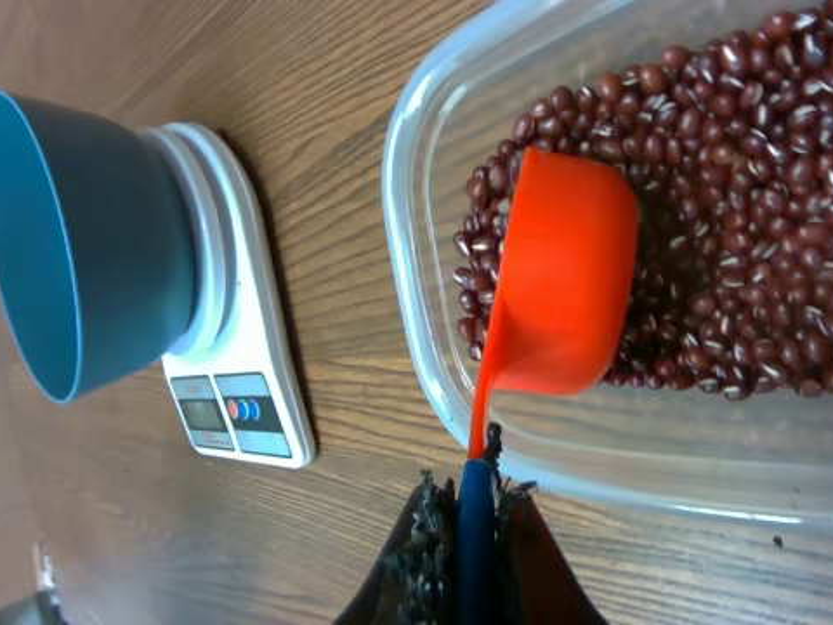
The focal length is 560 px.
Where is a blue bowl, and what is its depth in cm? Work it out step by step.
Location: (84, 209)
Edges: (59, 106), (121, 375)
Span in the image = sqrt((121 - 59)^2 + (375 - 106)^2) = 276 px
Actual span ≈ 13.7 cm
Distance = focal length * actual span / span in the image = 560 * 13.7 / 276 = 27.8 cm
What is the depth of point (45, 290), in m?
0.365
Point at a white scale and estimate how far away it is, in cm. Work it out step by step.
Location: (226, 361)
Edges: (173, 124), (251, 461)
Span in the image = sqrt((251 - 173)^2 + (461 - 124)^2) = 346 px
Actual span ≈ 21.4 cm
Distance = focal length * actual span / span in the image = 560 * 21.4 / 346 = 34.6 cm
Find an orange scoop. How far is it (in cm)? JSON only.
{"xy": [570, 252], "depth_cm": 13.3}
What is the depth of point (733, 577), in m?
0.189
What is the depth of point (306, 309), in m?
0.324
